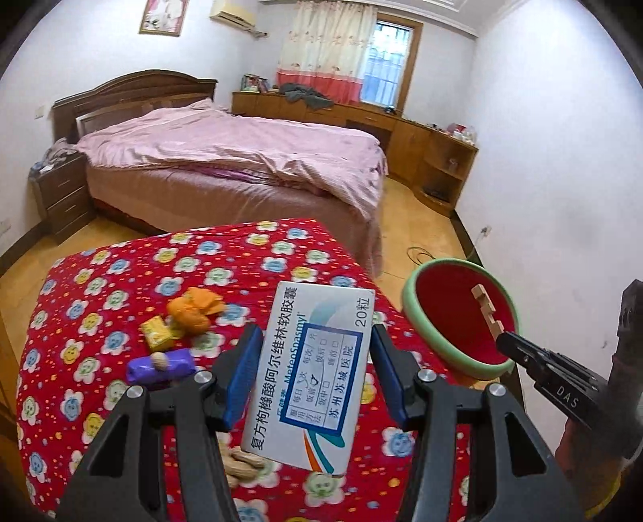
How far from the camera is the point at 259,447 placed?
0.076 metres

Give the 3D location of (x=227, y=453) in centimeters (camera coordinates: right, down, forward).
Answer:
(-7.7, 16.0, 15.5)

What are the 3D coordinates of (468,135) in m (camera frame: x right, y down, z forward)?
(1.476, -1.280, 1.865)

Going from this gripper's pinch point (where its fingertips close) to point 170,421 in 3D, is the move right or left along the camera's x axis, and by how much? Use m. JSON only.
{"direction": "left", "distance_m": 0.048}

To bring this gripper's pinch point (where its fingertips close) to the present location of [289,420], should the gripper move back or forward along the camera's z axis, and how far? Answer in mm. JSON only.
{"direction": "back", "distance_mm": 50}

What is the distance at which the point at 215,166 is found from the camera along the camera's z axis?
3.004 ft

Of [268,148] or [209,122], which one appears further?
[209,122]

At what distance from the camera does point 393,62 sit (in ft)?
8.058

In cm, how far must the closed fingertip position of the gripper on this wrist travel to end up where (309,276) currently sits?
23.3

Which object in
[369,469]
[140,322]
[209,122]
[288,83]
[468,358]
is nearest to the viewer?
[369,469]

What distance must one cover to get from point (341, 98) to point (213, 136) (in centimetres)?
226.7

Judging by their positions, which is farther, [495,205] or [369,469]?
[495,205]

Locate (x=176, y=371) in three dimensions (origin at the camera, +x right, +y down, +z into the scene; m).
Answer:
(-0.136, 0.101, 0.193)

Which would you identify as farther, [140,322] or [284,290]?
[140,322]

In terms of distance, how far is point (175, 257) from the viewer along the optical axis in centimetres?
34.1

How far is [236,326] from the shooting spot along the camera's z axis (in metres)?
0.271

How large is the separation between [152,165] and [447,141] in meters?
2.594

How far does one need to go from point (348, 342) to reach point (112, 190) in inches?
64.35

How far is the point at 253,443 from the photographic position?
77 millimetres

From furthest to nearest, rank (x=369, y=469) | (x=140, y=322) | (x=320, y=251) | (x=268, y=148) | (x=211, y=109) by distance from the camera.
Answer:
(x=211, y=109)
(x=268, y=148)
(x=320, y=251)
(x=140, y=322)
(x=369, y=469)

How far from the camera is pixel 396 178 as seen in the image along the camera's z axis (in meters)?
2.854

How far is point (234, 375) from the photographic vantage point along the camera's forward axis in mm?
75

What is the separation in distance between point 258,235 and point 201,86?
2903 mm

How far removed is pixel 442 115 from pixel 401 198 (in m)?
1.525

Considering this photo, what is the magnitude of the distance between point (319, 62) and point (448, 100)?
5.883 ft

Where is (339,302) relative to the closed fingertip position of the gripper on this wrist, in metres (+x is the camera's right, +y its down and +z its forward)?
(0.009, -0.019, -0.024)

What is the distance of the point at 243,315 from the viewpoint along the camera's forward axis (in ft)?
0.938
